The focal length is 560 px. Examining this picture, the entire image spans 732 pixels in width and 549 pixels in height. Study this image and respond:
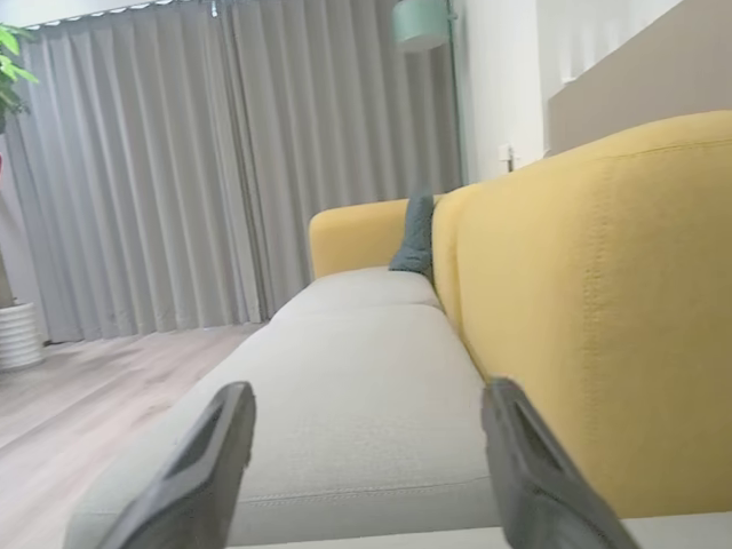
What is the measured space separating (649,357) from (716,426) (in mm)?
90

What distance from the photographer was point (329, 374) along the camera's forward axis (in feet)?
3.051

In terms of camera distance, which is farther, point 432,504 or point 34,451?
point 34,451

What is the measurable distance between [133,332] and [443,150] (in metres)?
2.436

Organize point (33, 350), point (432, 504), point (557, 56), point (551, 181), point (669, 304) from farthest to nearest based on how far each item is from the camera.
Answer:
1. point (33, 350)
2. point (557, 56)
3. point (551, 181)
4. point (432, 504)
5. point (669, 304)

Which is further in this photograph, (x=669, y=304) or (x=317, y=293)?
(x=317, y=293)

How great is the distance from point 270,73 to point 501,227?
3.233m

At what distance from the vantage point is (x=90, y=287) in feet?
12.831

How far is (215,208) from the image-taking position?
3.815 metres

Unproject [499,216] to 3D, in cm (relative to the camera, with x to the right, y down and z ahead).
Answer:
(20.9, -8.8, 90.8)

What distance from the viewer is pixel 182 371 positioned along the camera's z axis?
2653 mm

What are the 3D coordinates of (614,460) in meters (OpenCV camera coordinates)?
(0.236, 0.175, 0.514)

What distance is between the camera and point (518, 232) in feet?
2.401

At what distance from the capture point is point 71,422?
6.770 feet

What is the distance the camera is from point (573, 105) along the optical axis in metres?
1.532

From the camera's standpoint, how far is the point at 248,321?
151.12 inches

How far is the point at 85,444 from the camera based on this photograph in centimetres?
180.2

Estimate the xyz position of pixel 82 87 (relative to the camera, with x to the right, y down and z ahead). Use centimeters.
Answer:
(-183.9, -120.4, 381.4)

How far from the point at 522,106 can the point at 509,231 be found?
4.516ft

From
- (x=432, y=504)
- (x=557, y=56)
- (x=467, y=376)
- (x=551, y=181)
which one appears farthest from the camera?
(x=557, y=56)

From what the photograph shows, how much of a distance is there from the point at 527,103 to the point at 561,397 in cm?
159.8

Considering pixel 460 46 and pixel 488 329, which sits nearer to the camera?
pixel 488 329

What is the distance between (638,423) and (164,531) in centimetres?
52.3
